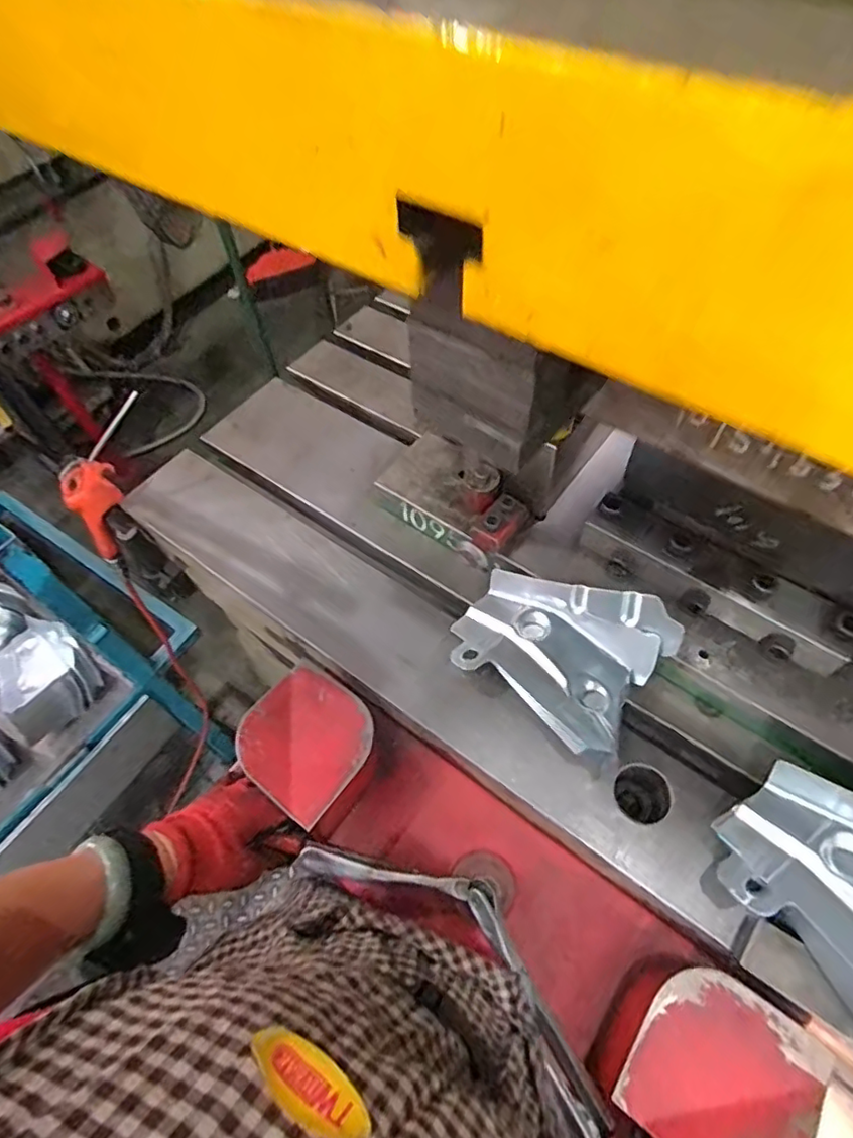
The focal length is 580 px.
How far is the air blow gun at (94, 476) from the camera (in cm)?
72.0
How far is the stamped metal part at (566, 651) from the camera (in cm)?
57.7
